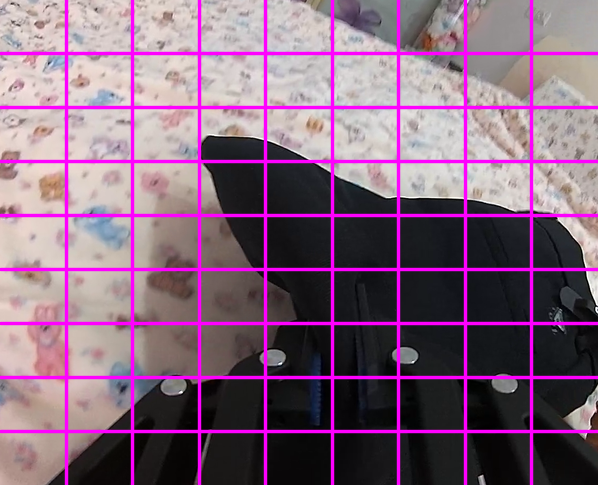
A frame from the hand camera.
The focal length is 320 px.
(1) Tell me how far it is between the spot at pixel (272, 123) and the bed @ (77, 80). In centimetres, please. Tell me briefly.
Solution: Looks like 27.7 centimeters.
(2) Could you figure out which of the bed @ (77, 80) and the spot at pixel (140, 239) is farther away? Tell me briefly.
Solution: The bed @ (77, 80).
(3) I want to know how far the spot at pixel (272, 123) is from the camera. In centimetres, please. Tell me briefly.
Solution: Maybe 39.7 centimeters.
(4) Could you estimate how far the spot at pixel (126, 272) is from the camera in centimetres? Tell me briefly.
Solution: I'd say 21.6 centimeters.
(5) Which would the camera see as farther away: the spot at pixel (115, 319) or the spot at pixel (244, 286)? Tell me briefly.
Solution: The spot at pixel (244, 286), by depth.
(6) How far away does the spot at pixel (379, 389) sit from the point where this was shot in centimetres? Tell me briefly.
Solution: Depth: 7.1 centimeters.
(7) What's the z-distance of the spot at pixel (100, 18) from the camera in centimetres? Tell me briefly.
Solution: Roughly 40.9 centimeters from the viewpoint.
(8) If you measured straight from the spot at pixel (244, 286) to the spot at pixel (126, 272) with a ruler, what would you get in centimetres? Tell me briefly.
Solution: Roughly 9.3 centimeters.
